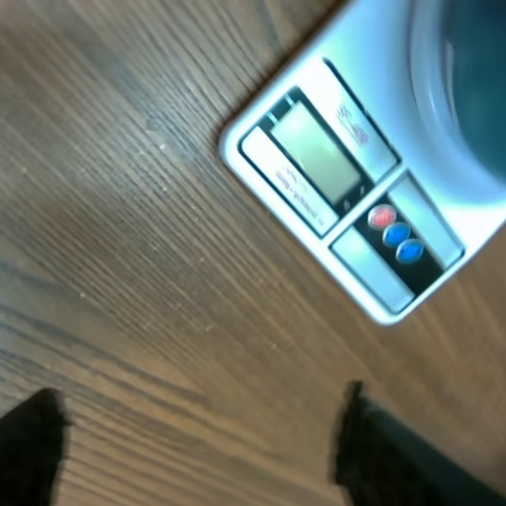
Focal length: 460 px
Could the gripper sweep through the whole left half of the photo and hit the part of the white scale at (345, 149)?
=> no
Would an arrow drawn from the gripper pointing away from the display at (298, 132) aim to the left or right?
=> left
